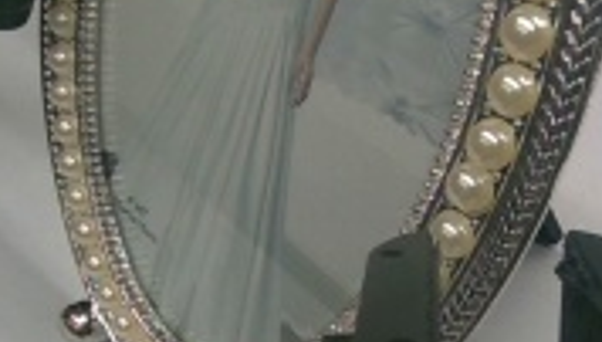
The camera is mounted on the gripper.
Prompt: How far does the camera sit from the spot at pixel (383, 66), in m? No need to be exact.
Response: 0.11 m

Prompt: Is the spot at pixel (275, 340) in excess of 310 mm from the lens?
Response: no

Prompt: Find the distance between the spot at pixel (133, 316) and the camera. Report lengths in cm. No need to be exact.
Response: 17 cm

